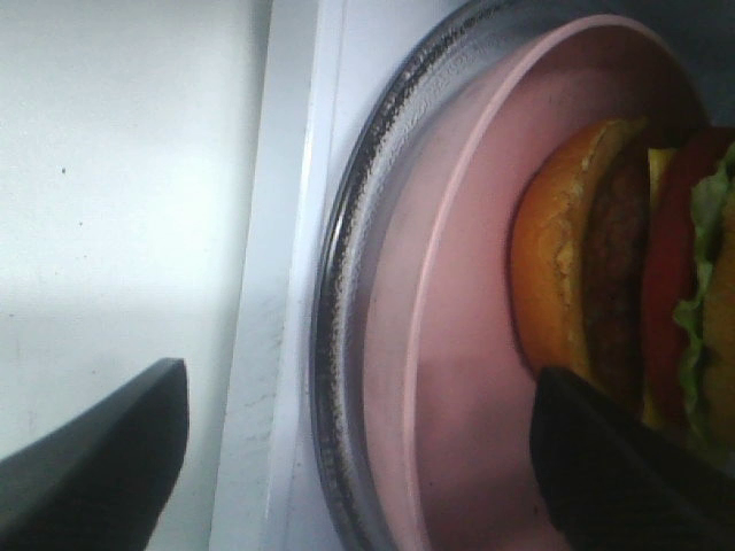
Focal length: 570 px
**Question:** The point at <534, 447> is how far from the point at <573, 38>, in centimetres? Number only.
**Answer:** 12.6

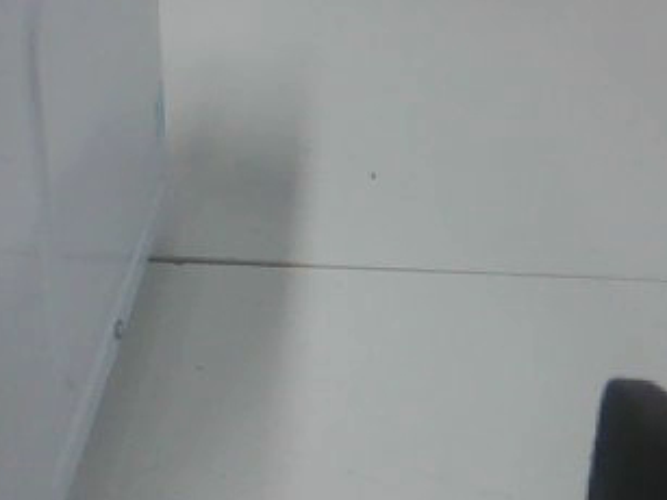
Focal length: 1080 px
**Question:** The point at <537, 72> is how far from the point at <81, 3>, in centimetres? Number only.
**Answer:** 44.5

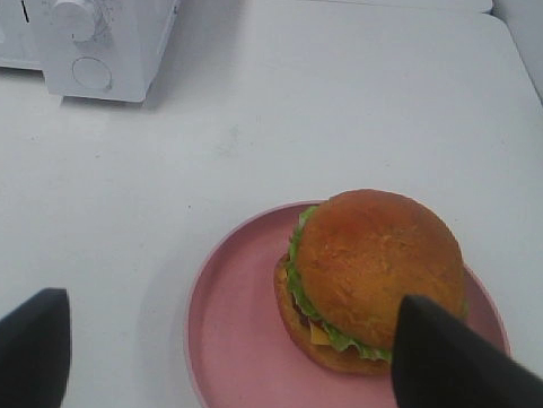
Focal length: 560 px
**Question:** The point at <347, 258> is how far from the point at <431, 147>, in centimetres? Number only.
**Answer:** 24.8

